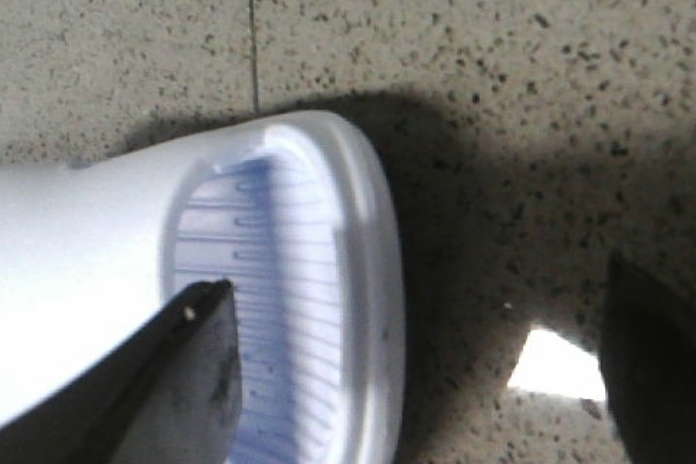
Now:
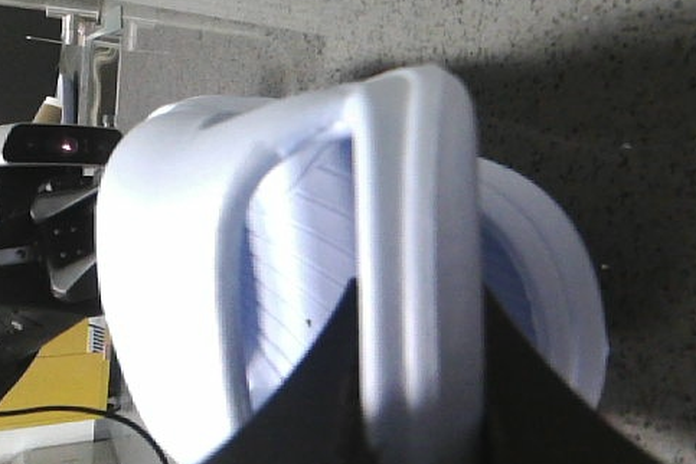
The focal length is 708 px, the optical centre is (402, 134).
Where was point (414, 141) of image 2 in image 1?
moved
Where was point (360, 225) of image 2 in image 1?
moved
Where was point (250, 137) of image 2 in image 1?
moved
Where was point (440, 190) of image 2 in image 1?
moved
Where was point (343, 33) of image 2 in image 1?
out of view
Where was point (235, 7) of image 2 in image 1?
out of view
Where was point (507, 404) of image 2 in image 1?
on the gripper
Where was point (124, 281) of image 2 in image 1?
out of view
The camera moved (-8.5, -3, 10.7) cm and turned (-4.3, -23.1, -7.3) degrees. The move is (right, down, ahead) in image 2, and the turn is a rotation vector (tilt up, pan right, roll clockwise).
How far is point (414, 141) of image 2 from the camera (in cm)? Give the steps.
Match in image 1: it moved, so can't triangulate
Depth by eye ≈ 9.2 cm
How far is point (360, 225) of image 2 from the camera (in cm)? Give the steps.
Match in image 1: it moved, so can't triangulate
Depth by eye ≈ 8.7 cm
